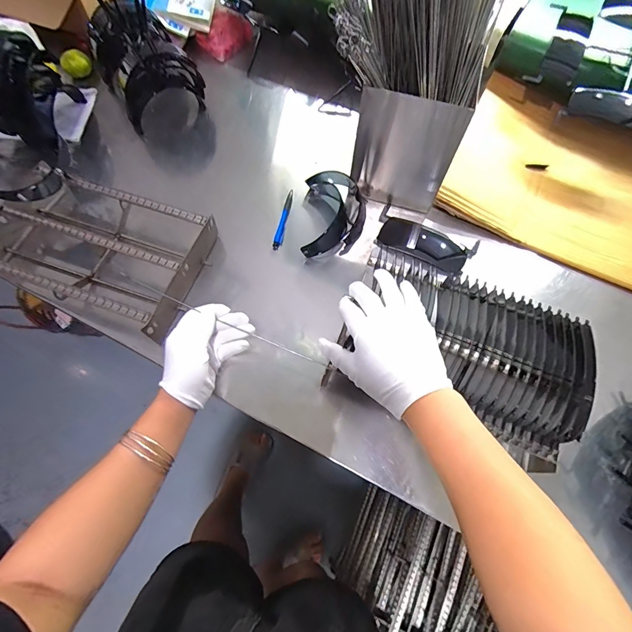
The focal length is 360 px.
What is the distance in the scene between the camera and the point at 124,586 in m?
0.57

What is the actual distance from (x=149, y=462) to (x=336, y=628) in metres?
0.34

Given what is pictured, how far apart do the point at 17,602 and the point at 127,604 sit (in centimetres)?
32.6

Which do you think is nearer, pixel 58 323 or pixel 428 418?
pixel 428 418

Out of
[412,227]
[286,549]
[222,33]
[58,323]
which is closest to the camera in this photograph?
[412,227]

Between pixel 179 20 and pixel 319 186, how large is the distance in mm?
513

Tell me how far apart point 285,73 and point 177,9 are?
25.3 cm

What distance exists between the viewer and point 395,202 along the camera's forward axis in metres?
0.66

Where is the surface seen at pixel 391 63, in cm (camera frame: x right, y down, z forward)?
(11.0, -36.4, 52.3)

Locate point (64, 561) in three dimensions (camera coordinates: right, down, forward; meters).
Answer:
(-0.235, 0.229, 0.338)

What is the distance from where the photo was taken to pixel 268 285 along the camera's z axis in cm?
59.0

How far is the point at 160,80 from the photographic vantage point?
2.241 ft

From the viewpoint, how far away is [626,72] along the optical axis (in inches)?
25.41

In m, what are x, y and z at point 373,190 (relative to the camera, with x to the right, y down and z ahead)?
(0.104, -0.225, 0.650)

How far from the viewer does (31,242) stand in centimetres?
61.5

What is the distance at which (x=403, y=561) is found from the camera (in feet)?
2.82

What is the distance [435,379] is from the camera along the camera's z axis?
0.38 meters

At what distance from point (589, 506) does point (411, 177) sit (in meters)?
0.57

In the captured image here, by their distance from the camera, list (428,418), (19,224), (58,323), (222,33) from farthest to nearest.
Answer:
(58,323) > (222,33) > (19,224) > (428,418)

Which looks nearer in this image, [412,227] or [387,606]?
[412,227]

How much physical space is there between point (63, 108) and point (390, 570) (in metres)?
1.22

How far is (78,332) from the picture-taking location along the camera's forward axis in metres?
1.32

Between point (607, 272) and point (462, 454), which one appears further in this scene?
point (607, 272)
